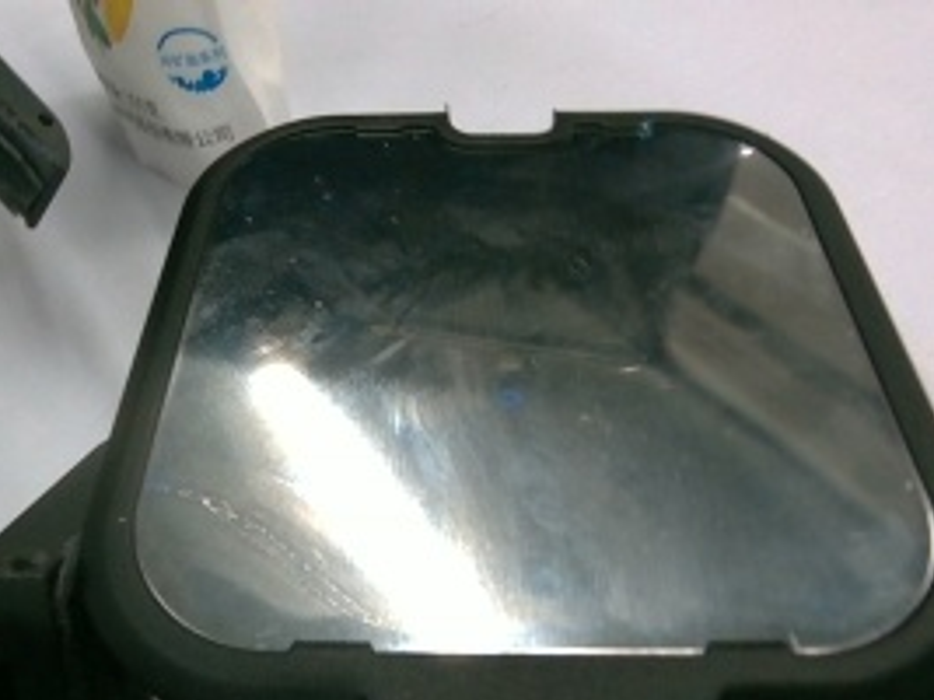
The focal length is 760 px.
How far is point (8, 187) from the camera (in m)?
0.163
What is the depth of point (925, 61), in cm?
24.0
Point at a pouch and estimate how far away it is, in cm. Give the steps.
Location: (176, 82)
Endpoints: (106, 92), (281, 92)
Apparent size = 281 - 106 = 175 px
Physical size ≈ 4.9 cm
Depth = focal length * physical size / apparent size = 760 * 4.9 / 175 = 21.3 cm
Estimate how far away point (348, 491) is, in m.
0.070
